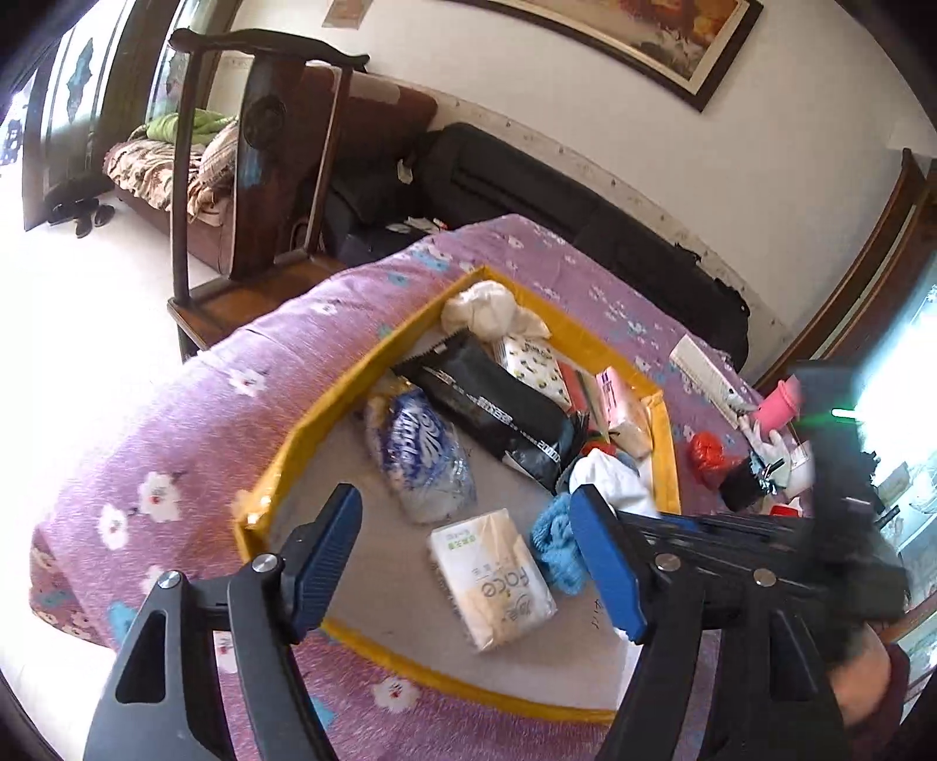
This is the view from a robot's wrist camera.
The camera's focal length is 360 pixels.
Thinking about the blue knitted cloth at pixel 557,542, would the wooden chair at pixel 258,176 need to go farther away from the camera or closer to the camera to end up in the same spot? closer
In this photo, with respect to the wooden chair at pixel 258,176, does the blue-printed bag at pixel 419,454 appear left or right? right
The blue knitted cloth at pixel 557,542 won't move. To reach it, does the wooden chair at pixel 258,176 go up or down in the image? down
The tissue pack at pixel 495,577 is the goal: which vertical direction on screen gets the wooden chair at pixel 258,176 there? down
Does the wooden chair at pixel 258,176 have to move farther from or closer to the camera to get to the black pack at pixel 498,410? closer
